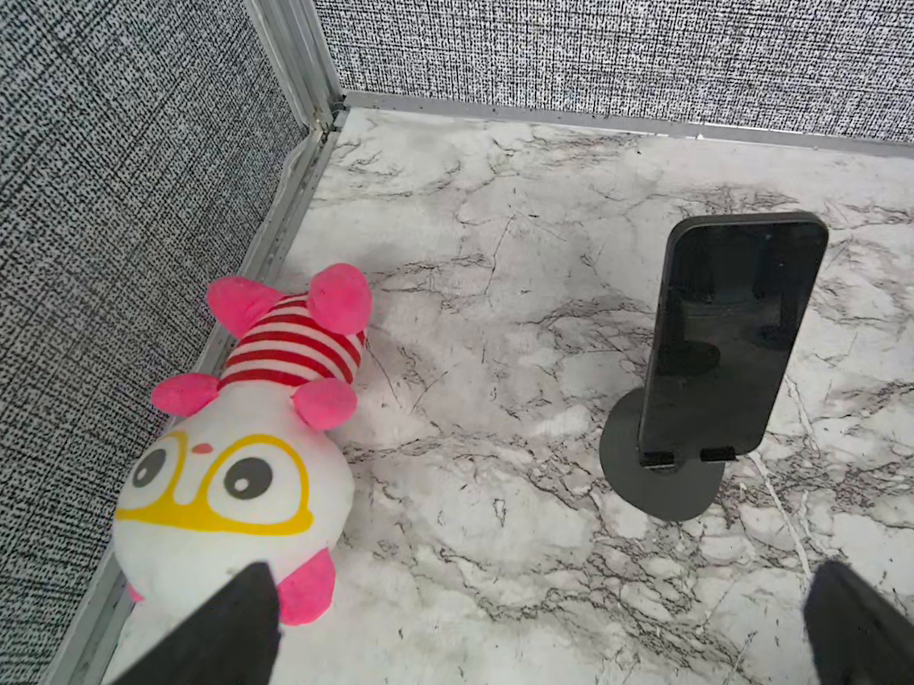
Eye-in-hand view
What is the distance between the camera and the dark round-based stand seen at <673, 496>, in cm? Round it.
The depth at the dark round-based stand seen at <673, 496> is 35 cm.
How wide should I open the fingers to get around the glossy black phone, in cm? Round it.
Side to side, the width of the glossy black phone is about 7 cm.
What's the range from the camera to the plush toy, in cm? Round it.
The plush toy has a depth from the camera of 28 cm.
